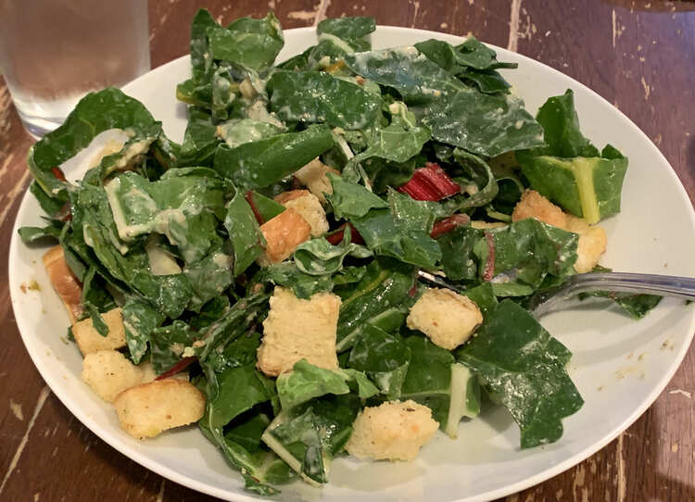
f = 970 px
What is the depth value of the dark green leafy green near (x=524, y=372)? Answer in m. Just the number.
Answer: 0.358
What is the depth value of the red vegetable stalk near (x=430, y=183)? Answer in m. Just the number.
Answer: 0.413
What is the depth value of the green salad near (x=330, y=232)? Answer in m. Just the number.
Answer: 0.391
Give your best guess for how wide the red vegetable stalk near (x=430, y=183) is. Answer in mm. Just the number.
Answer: 16
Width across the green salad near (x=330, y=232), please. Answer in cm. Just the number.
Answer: 25.3
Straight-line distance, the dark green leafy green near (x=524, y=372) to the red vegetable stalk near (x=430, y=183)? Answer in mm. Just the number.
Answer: 96
